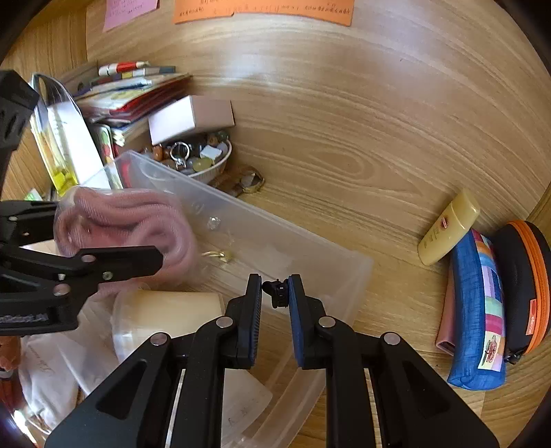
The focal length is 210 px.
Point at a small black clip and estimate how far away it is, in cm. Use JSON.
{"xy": [277, 293], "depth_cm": 12.0}
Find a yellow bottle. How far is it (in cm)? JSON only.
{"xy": [448, 227], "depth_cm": 17.2}
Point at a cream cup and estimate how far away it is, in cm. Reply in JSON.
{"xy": [165, 314], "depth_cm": 10.0}
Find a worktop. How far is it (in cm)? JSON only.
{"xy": [344, 138], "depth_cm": 20.3}
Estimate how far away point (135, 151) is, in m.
0.20
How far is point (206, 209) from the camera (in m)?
0.17
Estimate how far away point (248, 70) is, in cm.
18.3
